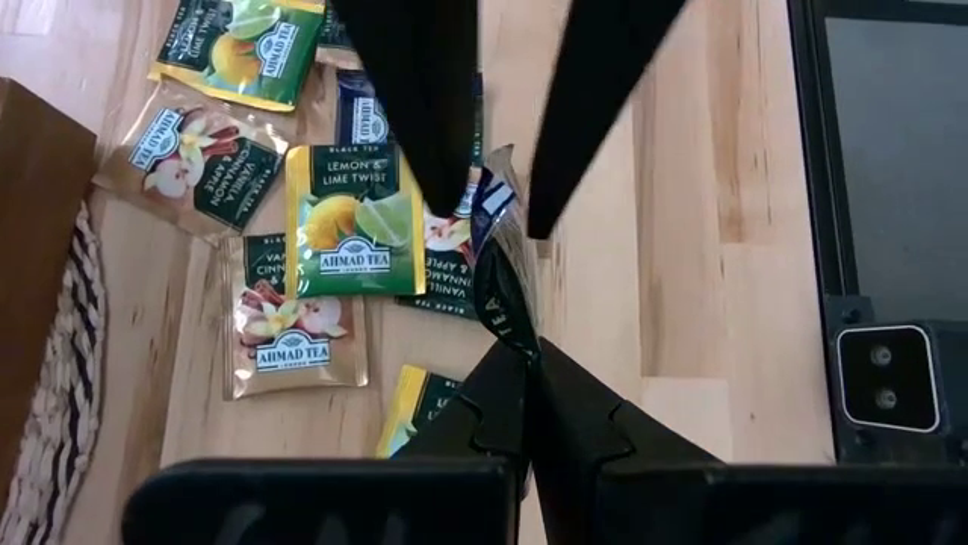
Query: Is the width of the yellow-green lemon sachet at pixel (354, 203) above 3 centimetres?
Result: Yep
Query: Estimate how far from the lens the tea bag at pixel (297, 339) is. Round it. Write numbers in words.
Result: Twenty-three centimetres
Query: Say how far the yellow-green lemon sachet at pixel (354, 203) is from the tea bag at pixel (297, 339). Round it. Write numbers in words.
Result: Seven centimetres
